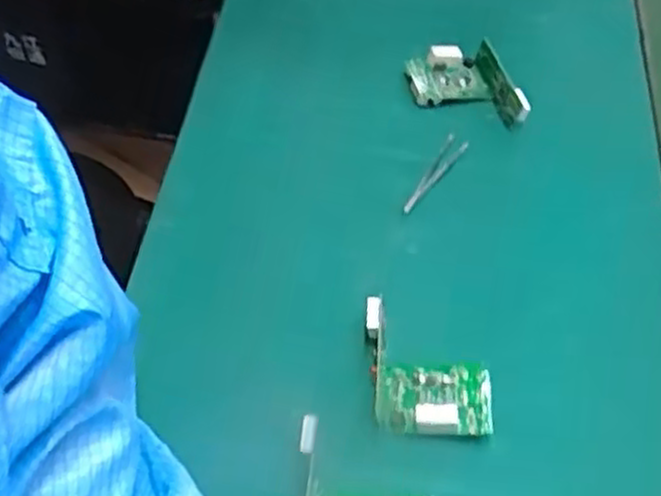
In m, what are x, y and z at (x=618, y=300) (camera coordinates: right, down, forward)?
(0.232, 0.042, 0.610)

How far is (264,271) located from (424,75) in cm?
25.0

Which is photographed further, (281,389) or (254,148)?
(254,148)

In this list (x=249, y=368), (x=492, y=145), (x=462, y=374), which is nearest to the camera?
(x=462, y=374)

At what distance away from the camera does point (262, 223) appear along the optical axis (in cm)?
68.5

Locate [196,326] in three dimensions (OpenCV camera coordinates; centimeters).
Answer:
(-10.6, 6.3, 63.3)

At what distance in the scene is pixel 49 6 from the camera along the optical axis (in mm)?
1072

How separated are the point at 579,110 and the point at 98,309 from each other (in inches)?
19.90

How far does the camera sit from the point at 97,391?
1.241ft

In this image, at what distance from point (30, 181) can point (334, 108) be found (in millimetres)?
429

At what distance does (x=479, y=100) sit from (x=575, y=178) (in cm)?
13.2

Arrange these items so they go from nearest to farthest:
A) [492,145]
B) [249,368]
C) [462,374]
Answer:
[462,374], [249,368], [492,145]

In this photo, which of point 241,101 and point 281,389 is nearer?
point 281,389

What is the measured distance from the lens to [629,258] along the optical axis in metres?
0.624

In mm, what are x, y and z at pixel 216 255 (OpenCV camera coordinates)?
(-95, 6, 666)

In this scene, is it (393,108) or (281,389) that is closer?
(281,389)

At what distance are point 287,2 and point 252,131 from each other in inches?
7.07

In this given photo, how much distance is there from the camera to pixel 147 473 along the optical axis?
1.403 ft

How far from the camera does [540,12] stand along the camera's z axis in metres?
0.795

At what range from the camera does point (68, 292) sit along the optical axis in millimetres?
329

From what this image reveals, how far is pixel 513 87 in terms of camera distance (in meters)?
0.724

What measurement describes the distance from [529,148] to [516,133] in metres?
0.023

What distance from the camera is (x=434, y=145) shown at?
28.33 inches
